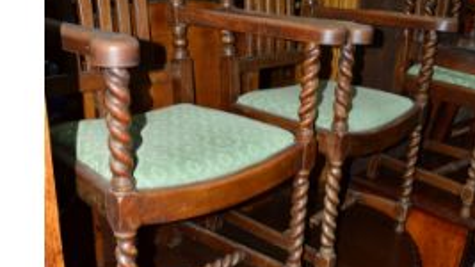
The true length of the patterned green seat cushion at (177, 145), not its pixel size, is 0.48 m.
The range from the camera to the chair front leg at (301, 177) is 1.63 m.
From where the picture was taken, the patterned green seat cushion at (177, 145) is about 1.45 m away.
The distance between the lens and the turned wooden spindle at (125, 235) is 1.30 m.
Going straight from the patterned green seat cushion at (177, 145) to the turned wooden spindle at (125, 235) covers 0.25 m.
